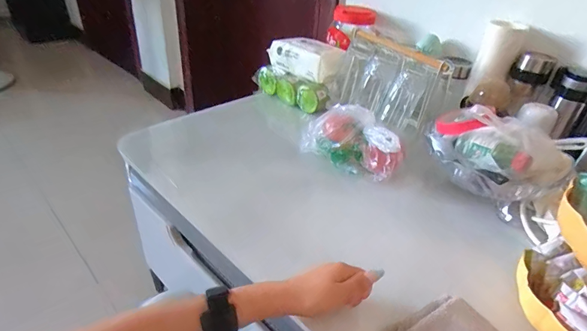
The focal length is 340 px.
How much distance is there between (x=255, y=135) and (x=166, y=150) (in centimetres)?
22.7

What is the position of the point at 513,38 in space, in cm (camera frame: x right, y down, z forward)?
(43.7, -25.3, 68.4)

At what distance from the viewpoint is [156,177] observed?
892mm

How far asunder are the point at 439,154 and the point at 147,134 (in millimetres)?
637

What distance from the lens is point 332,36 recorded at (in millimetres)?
949

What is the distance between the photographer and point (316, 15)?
1078 mm

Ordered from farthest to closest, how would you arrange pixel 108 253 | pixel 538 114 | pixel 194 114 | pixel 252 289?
pixel 108 253
pixel 194 114
pixel 538 114
pixel 252 289

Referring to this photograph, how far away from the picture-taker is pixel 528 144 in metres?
0.496

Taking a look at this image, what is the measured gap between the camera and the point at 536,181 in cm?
53.0

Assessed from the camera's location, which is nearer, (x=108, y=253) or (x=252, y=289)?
(x=252, y=289)

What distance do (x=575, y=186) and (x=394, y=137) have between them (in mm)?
242

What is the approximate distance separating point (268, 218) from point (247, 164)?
0.207 m

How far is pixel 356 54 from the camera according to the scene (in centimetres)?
76.8

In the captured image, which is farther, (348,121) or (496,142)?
(348,121)

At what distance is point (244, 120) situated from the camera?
90.4 cm

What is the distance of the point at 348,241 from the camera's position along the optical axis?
3.541ft

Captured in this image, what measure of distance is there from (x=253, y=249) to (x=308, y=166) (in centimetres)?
32.6

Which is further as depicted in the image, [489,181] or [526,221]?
[526,221]

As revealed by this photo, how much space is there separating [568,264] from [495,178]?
0.136m

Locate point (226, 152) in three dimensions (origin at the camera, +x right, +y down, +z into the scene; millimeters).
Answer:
(-177, -36, 909)

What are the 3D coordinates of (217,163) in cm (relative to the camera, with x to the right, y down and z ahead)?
(-20.4, -0.6, 91.7)

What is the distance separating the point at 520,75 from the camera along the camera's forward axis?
0.705 m

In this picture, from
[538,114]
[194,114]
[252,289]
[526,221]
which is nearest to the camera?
[252,289]
